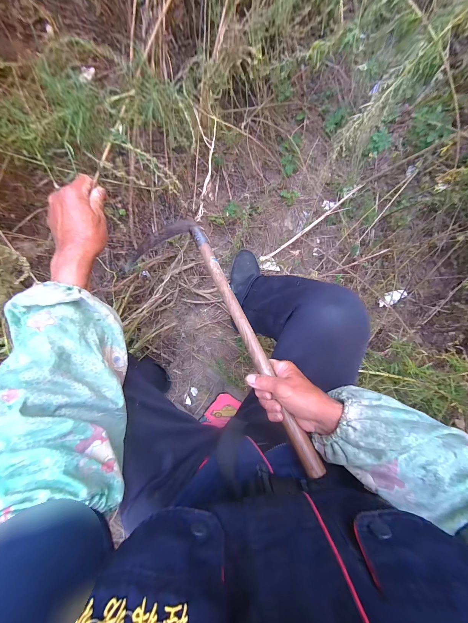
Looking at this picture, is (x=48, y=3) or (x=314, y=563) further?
(x=48, y=3)

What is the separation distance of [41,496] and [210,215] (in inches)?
31.14

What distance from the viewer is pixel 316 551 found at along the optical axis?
6.59 inches

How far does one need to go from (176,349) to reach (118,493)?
585 millimetres

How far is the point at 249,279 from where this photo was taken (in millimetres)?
734

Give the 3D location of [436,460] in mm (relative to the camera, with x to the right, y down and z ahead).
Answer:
(238, 178, 290)

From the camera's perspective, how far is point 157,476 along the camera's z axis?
37.9 centimetres

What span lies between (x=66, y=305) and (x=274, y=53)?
67.7cm

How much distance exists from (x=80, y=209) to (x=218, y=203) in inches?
21.92

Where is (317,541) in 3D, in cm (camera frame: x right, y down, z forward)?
(6.1, 17.0, 17.3)

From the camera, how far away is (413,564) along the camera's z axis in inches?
7.03

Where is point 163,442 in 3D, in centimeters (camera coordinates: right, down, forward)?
(-12.5, 22.9, 40.7)

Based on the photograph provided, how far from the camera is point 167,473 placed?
388 millimetres

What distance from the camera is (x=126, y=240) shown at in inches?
30.48

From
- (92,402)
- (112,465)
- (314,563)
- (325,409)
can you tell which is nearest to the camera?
(314,563)

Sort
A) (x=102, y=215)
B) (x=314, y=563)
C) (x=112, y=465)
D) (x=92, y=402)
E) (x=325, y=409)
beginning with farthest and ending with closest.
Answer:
(x=102, y=215), (x=325, y=409), (x=92, y=402), (x=112, y=465), (x=314, y=563)

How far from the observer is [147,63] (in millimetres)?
596

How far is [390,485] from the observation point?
0.303 metres

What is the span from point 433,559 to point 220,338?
717mm

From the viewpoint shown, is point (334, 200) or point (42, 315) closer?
point (42, 315)

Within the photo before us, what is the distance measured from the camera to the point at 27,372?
26.6 cm

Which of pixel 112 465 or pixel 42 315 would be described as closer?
pixel 112 465

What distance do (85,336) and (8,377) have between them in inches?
3.47
